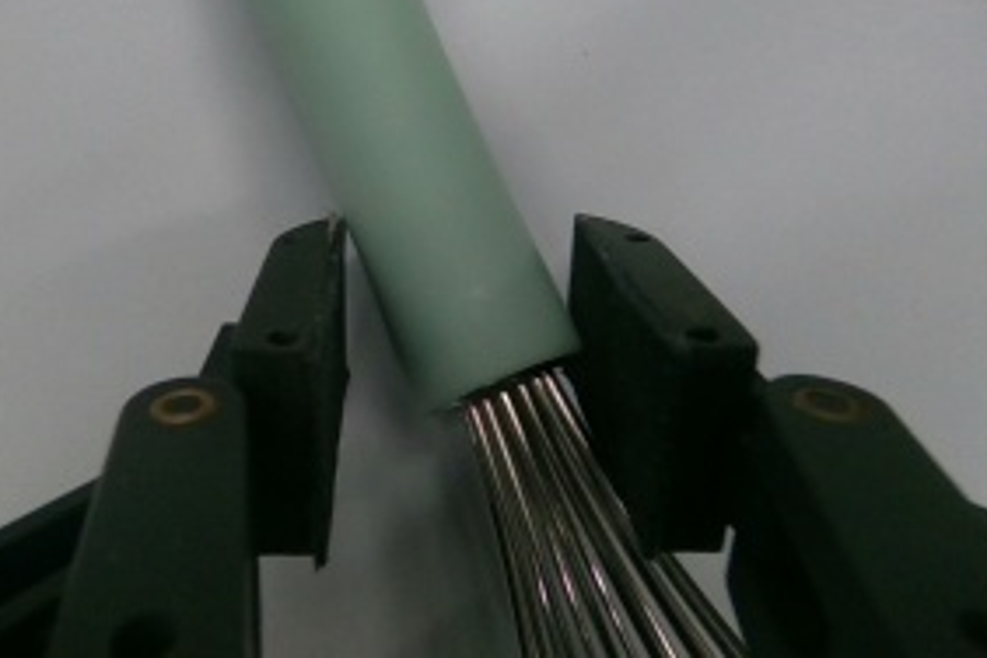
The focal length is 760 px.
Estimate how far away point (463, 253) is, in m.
0.093
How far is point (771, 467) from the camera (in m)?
0.062
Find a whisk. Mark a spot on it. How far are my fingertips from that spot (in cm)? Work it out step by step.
Where the fingertips would meet: pixel (446, 288), depth ≈ 11.4 cm
Whisk: pixel (435, 302), depth ≈ 9.4 cm
Ahead = object depth − fingertip depth = 9.4 − 11.4 = -2.0 cm
Right of the fingertips ≈ -0.3 cm
Down from the fingertips ≈ 0.0 cm
Distance = √(ahead² + right² + down²) = √((-2.0)² + (-0.3)² + 0.0²) = 2.0 cm
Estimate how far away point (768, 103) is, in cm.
12.8
